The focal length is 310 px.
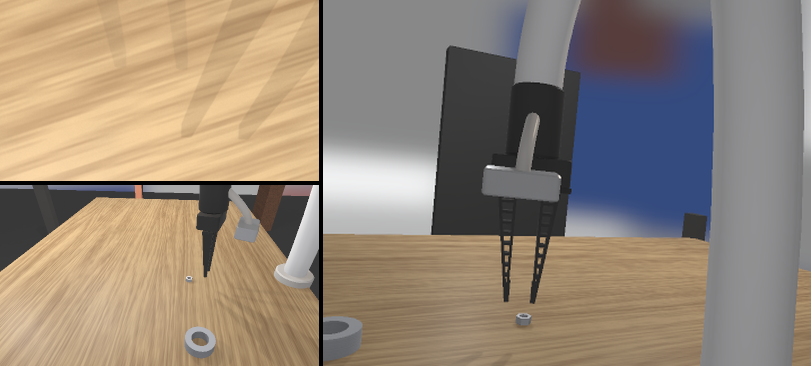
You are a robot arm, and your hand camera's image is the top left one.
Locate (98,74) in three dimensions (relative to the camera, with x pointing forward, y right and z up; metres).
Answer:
(0.162, -0.030, 0.008)

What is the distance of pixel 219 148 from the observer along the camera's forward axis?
0.511 feet

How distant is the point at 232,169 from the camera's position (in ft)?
0.510

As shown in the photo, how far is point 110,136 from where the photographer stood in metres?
0.162

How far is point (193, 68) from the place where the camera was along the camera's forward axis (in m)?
0.156

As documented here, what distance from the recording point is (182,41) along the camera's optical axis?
156mm

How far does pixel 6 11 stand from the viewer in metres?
0.166

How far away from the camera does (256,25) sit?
151 mm

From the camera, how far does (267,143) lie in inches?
6.01

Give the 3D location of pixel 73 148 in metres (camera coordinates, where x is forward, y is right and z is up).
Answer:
(0.165, -0.042, -0.029)

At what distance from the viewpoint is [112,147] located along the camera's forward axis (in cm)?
16.2
